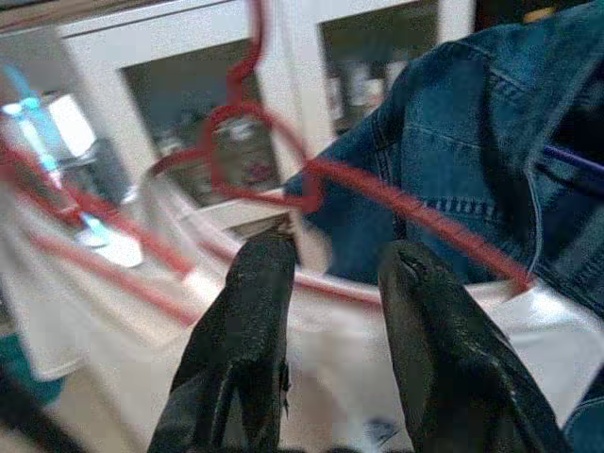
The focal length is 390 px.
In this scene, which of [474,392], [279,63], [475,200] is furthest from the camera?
[279,63]

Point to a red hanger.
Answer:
[283,169]

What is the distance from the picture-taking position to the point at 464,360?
0.199 feet

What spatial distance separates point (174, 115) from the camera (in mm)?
793

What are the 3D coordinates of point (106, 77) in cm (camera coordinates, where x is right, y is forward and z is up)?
(-36.3, 69.7, 27.1)

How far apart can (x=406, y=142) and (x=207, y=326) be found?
235 millimetres

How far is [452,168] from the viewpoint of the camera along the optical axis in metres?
0.25

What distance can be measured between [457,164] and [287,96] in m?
0.59

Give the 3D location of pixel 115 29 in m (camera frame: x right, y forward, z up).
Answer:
(-0.325, 0.653, 0.336)

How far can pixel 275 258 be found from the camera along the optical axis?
82mm

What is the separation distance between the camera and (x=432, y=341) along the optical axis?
66mm

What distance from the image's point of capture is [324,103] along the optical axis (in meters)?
0.80

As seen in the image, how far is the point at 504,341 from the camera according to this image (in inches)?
2.50

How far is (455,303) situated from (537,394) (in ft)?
0.06

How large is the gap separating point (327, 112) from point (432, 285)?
78.2 centimetres

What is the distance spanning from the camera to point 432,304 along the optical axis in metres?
0.07

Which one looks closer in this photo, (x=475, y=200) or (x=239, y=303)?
(x=239, y=303)

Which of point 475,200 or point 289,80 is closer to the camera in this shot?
point 475,200
